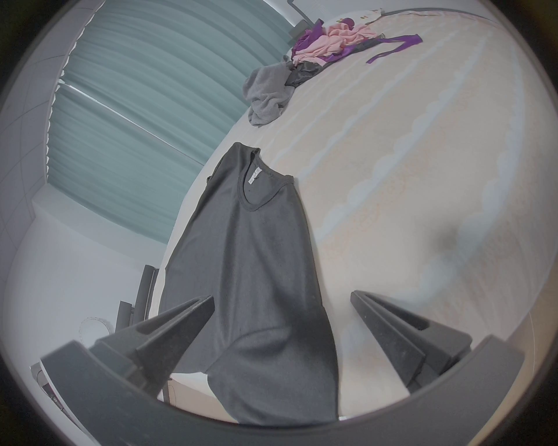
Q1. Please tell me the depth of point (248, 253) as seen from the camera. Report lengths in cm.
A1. Maybe 17.1cm.

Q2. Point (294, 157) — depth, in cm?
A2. 19.8cm.

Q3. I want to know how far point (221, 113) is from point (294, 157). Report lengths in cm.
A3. Close to 155.3cm.

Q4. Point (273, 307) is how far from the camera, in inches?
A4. Estimated at 4.4in.

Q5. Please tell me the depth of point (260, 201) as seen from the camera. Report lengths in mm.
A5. 204mm.

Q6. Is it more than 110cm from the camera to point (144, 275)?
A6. Yes

